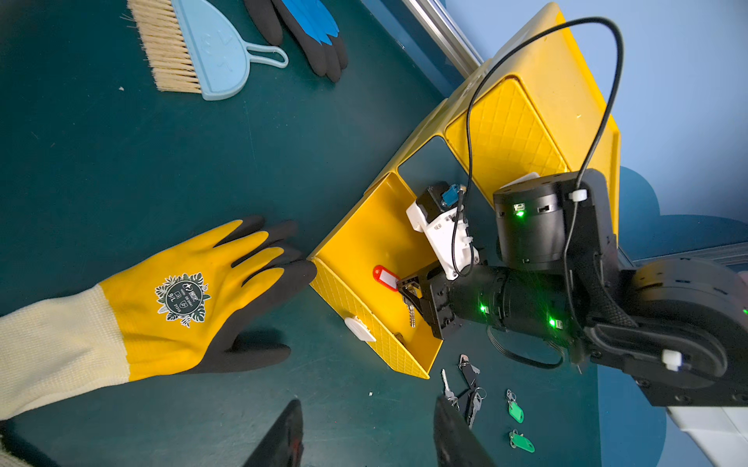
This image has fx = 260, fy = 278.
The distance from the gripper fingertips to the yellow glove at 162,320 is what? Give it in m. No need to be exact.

0.20 m

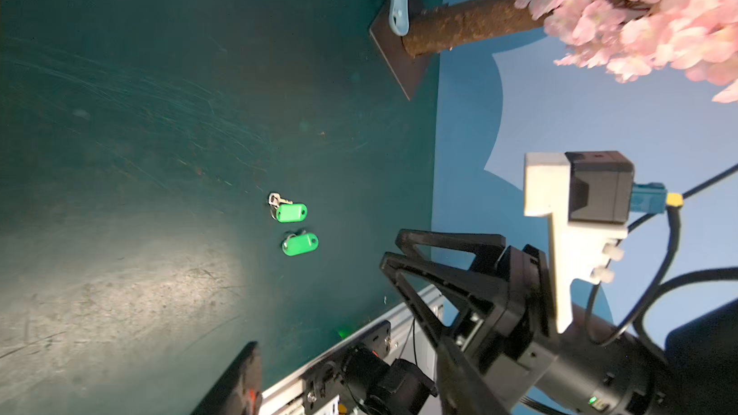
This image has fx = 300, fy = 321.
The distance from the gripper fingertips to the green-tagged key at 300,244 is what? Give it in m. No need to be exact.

0.33 m

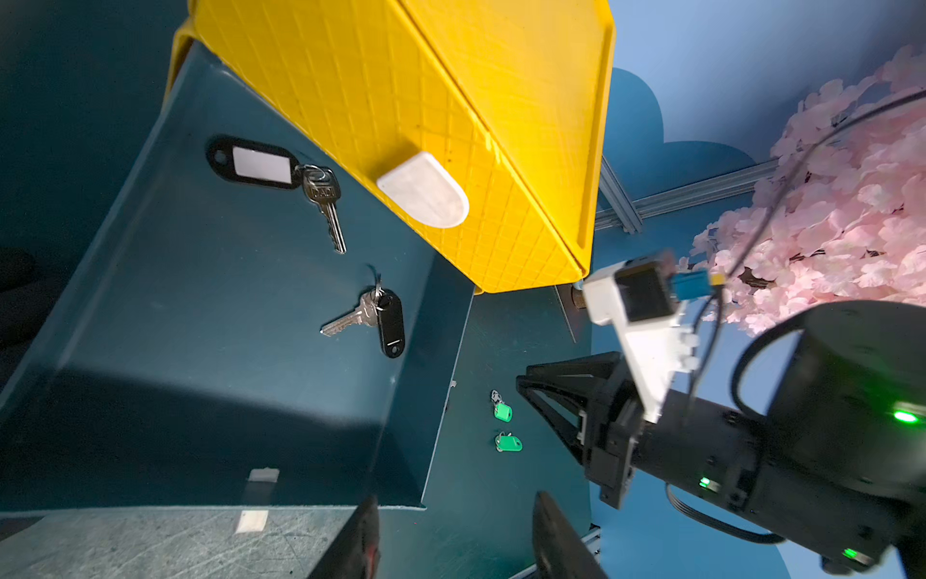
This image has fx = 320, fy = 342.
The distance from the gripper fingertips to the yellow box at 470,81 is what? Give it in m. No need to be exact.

0.12 m

